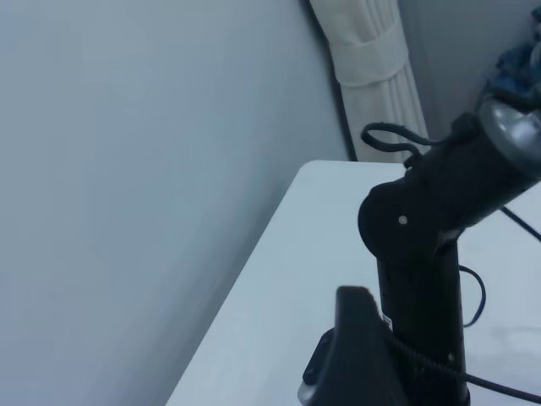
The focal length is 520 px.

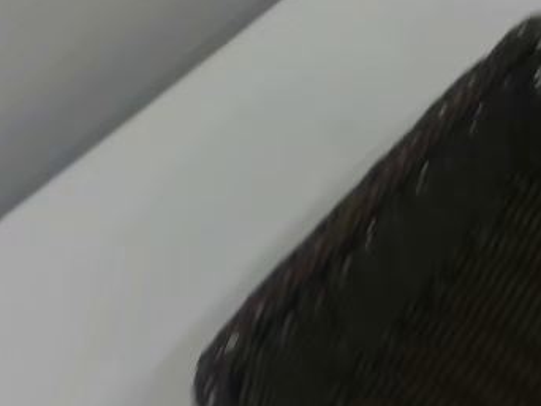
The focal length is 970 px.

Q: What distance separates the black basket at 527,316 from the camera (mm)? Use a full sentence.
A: Looking through the camera, the black basket at 527,316 is about 530 millimeters away.
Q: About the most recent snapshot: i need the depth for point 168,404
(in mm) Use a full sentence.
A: Along the camera's viewing axis, point 168,404 is 563 millimeters out.
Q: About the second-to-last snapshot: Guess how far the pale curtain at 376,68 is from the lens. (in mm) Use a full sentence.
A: The distance between the lens and the pale curtain at 376,68 is 1291 millimeters.
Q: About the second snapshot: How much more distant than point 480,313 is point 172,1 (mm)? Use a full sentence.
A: Seen from the camera, point 172,1 lies further off than point 480,313 by about 241 millimeters.
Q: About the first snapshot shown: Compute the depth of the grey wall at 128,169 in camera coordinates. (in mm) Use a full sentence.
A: The estimated depth of the grey wall at 128,169 from the camera is 789 millimeters.
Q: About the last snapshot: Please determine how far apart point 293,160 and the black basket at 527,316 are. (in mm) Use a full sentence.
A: Between point 293,160 and the black basket at 527,316, the distance is 197 millimeters.
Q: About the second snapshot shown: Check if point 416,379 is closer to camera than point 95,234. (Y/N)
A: Y
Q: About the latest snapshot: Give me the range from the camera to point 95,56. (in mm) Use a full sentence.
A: The camera sees point 95,56 at a depth of 755 millimeters.
